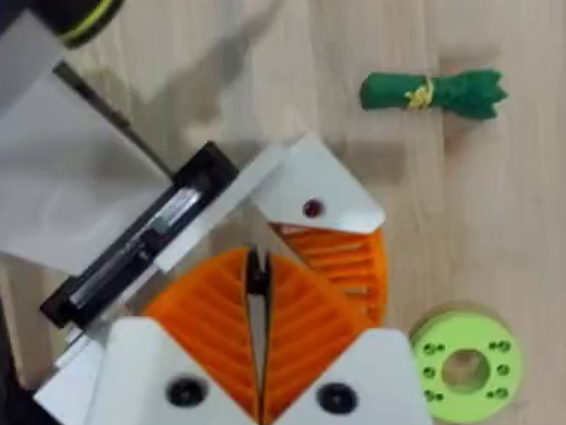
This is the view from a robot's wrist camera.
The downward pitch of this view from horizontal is 83 deg.
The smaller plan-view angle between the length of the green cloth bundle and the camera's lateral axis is 2 deg.
